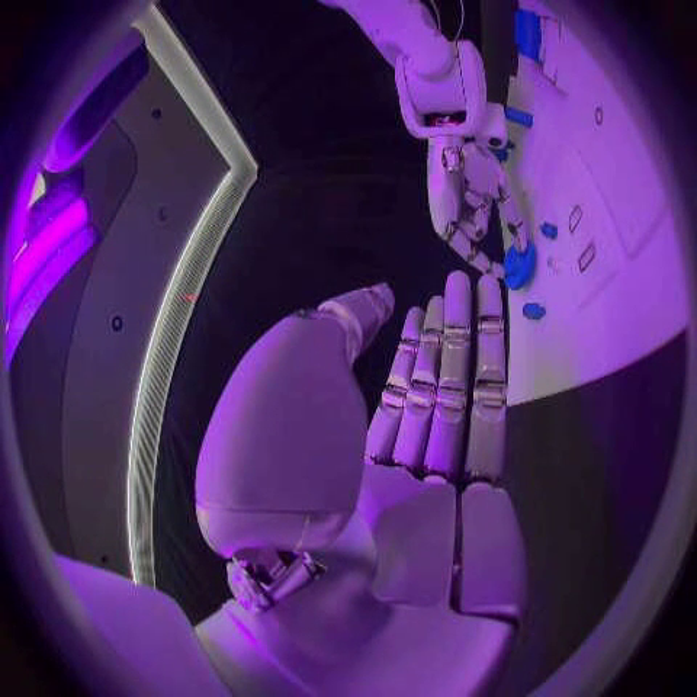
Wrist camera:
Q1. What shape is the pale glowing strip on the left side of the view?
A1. It is a long, narrow band with a sharp bend near the top and a gentle curve below it.

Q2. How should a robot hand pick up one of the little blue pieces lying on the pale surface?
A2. It should pinch the piece gently between its fingertips and lift it straight up without knocking the others.

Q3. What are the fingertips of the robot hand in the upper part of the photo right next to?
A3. A blue object on the pale surface

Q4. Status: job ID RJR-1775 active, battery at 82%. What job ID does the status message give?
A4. The job ID is RJR-1775.

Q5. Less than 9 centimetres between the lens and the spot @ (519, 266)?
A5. No

